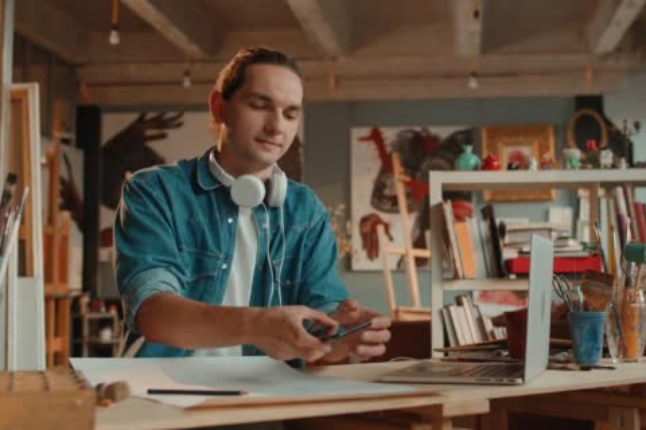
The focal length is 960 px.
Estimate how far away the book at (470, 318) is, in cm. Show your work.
Endpoints: (463, 294), (481, 342)
Physical size ≈ 21.9 cm
Size in pixels = √((481 - 463)² + (342 - 294)²) = 51 px
Depth = focal length · physical size / size in pixels = 960 · 21.9 / 51 = 412.2 cm
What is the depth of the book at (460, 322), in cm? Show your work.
Endpoints: (454, 304), (466, 344)
Physical size ≈ 17.6 cm
Size in pixels = √((466 - 454)² + (344 - 304)²) = 42 px
Depth = focal length · physical size / size in pixels = 960 · 17.6 / 42 = 402.3 cm
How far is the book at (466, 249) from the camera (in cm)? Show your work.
Endpoints: (461, 221), (472, 278)
Physical size ≈ 23.9 cm
Size in pixels = √((472 - 461)² + (278 - 221)²) = 58 px
Depth = focal length · physical size / size in pixels = 960 · 23.9 / 58 = 395.6 cm
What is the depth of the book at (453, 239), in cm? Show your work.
Endpoints: (445, 200), (459, 278)
Physical size ≈ 32.6 cm
Size in pixels = √((459 - 445)² + (278 - 200)²) = 79 px
Depth = focal length · physical size / size in pixels = 960 · 32.6 / 79 = 396.2 cm
